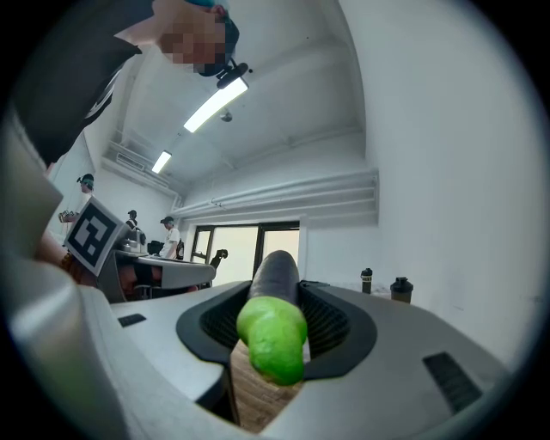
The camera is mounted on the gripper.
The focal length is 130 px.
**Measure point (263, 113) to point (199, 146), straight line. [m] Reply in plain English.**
Roughly 1.67 metres.

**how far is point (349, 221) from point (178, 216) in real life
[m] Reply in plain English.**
Looks like 4.93 metres.

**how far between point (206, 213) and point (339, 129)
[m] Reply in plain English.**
3.59 metres

